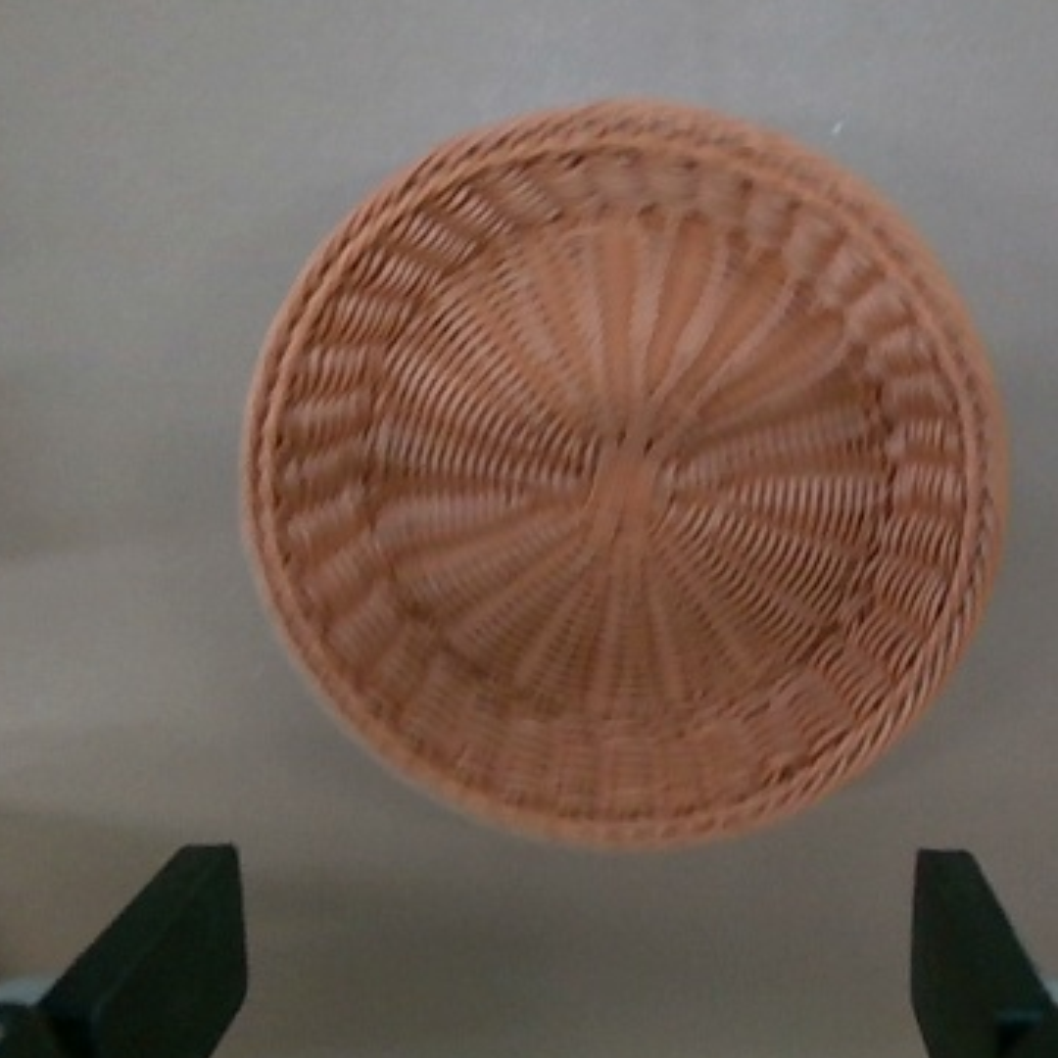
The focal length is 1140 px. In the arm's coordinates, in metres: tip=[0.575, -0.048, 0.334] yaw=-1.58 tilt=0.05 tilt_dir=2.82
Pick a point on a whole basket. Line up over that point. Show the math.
Whole basket: pixel (621, 474)
Spot straight below the gripper: (650, 462)
Offset right in the image ~ -0.012 m
Offset up in the image ~ -0.005 m
Image right, in the arm's axes = (cos(yaw), sin(yaw)) = (cos(-1.58), sin(-1.58)) = (-0.009, -1.000)
Image up, in the arm's axes = (-sin(yaw), cos(yaw)) = (1.000, -0.009)
Move = offset right * image right + offset up * image up = -0.012 * (-0.009, -1.000) + (-0.005) * (1.000, -0.009) = (-0.005, 0.012) m
New position = tip + move = (0.575, -0.048) + (-0.005, 0.012) = (0.570, -0.036) m
Length of the move = sqrt((-0.005)**2 + 0.012**2) = 0.013 m
Lined up already (within 0.02 m)? 0.013 < 0.02, so yes
